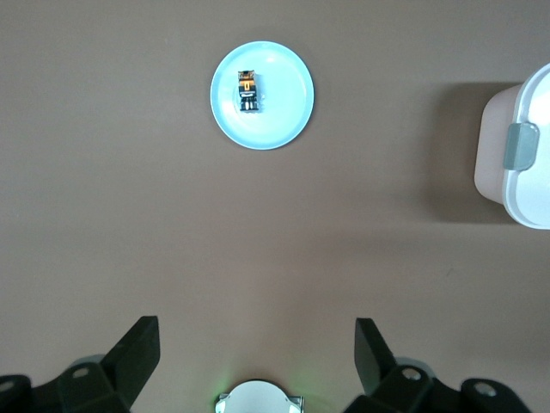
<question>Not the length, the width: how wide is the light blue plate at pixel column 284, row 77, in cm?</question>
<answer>Roughly 18 cm</answer>
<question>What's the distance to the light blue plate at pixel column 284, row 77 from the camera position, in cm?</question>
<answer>Roughly 59 cm</answer>
